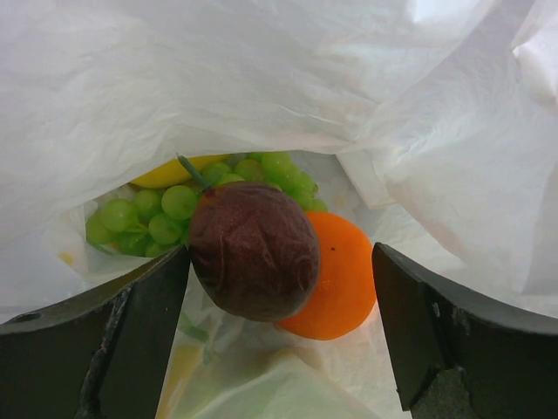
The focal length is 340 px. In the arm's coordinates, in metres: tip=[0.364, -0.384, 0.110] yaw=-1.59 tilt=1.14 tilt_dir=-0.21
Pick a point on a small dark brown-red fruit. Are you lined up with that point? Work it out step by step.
Small dark brown-red fruit: pixel (254, 248)
Where the gripper would land if lowered vertically: (280, 253)
Offset right in the picture: about -0.017 m
Offset up in the picture: about 0.001 m
Picture right, in the arm's axes = (cos(yaw), sin(yaw)) = (cos(-1.59), sin(-1.59)) = (-0.019, -1.000)
Picture up, in the arm's axes = (-sin(yaw), cos(yaw)) = (1.000, -0.019)
Move = offset right * picture right + offset up * picture up = -0.017 * (-0.019, -1.000) + 0.001 * (1.000, -0.019) = (0.001, 0.017) m
New position = tip + move = (0.364, -0.384) + (0.001, 0.017) = (0.365, -0.367) m
Distance to move = sqrt(0.001^2 + 0.017^2) = 0.017 m
Lined up (within 0.02 m)? 0.017 < 0.02, so yes
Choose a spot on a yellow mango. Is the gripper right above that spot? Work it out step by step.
Yellow mango: pixel (171, 174)
Where the gripper would land if lowered vertically: (280, 253)
Offset right in the picture: about -0.045 m
Offset up in the picture: about 0.046 m
Picture right, in the arm's axes = (cos(yaw), sin(yaw)) = (cos(-1.59), sin(-1.59)) = (-0.019, -1.000)
Picture up, in the arm's axes = (-sin(yaw), cos(yaw)) = (1.000, -0.019)
Move = offset right * picture right + offset up * picture up = -0.045 * (-0.019, -1.000) + 0.046 * (1.000, -0.019) = (0.047, 0.044) m
New position = tip + move = (0.364, -0.384) + (0.047, 0.044) = (0.411, -0.340) m
Distance to move = sqrt(0.047^2 + 0.044^2) = 0.064 m
Lined up (within 0.02 m)? 0.064 >= 0.02, so no
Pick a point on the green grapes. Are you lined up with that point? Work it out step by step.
Green grapes: pixel (157, 218)
Where the gripper would land if lowered vertically: (280, 253)
Offset right in the picture: about -0.050 m
Offset up in the picture: about 0.021 m
Picture right, in the arm's axes = (cos(yaw), sin(yaw)) = (cos(-1.59), sin(-1.59)) = (-0.019, -1.000)
Picture up, in the arm's axes = (-sin(yaw), cos(yaw)) = (1.000, -0.019)
Move = offset right * picture right + offset up * picture up = -0.050 * (-0.019, -1.000) + 0.021 * (1.000, -0.019) = (0.022, 0.050) m
New position = tip + move = (0.364, -0.384) + (0.022, 0.050) = (0.386, -0.334) m
Distance to move = sqrt(0.022^2 + 0.050^2) = 0.055 m
Lined up (within 0.02 m)? 0.055 >= 0.02, so no
